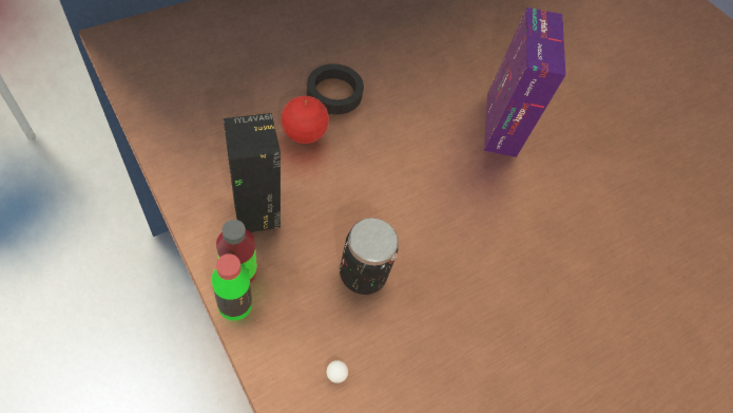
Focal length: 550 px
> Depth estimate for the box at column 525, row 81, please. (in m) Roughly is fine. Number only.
0.86
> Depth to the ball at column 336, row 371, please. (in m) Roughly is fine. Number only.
0.73
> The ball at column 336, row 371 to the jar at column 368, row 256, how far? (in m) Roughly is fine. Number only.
0.16
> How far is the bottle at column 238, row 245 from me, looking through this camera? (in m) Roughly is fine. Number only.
0.72
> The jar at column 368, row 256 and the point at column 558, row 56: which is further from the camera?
point at column 558, row 56
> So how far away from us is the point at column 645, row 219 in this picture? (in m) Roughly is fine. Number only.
0.97
